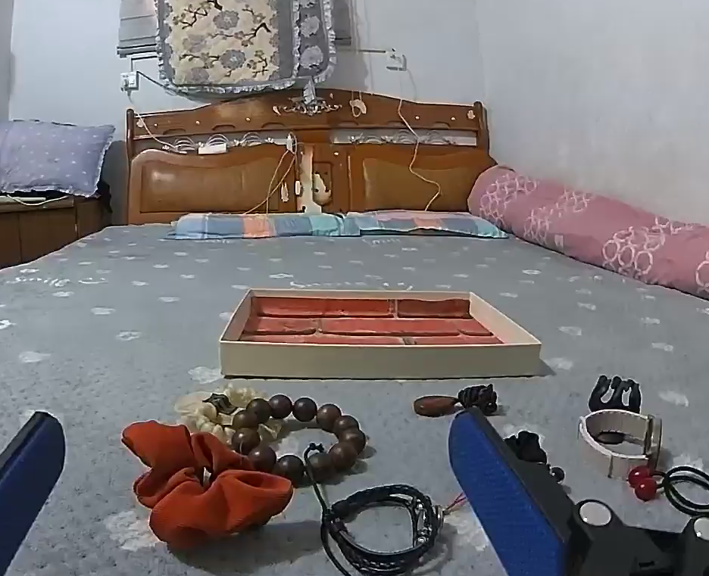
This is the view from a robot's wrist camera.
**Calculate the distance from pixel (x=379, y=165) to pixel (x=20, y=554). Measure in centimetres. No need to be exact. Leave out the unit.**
211

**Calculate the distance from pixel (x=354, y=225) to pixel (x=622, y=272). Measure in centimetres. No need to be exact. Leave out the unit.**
99

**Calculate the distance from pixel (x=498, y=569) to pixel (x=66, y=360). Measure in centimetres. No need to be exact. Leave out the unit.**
45

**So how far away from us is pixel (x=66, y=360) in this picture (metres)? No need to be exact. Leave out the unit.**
0.43

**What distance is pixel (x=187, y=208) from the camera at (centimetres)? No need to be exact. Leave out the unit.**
195

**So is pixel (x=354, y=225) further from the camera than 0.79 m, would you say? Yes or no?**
yes

